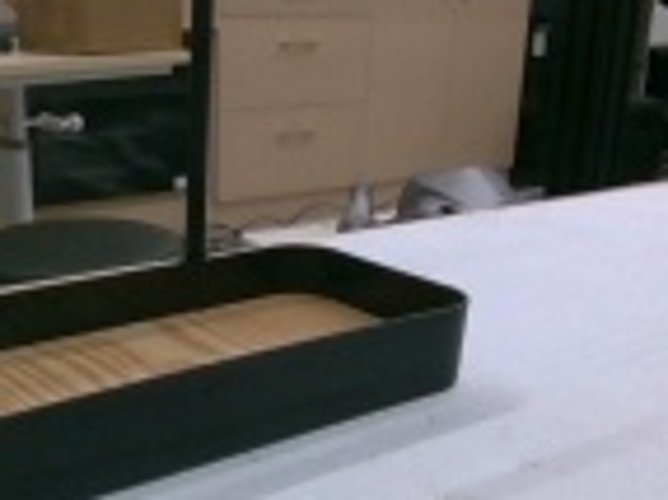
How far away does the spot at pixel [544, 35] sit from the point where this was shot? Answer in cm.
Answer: Around 381.3 centimeters.
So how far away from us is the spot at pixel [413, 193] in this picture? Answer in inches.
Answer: That's 109.2 inches.
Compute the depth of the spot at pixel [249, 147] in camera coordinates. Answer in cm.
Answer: Approximately 314.9 centimeters.
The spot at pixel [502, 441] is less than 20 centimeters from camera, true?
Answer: No.
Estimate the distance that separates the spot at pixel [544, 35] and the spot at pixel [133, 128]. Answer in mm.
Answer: That's roughly 1611 millimeters.
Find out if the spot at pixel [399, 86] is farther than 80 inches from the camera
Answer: Yes.
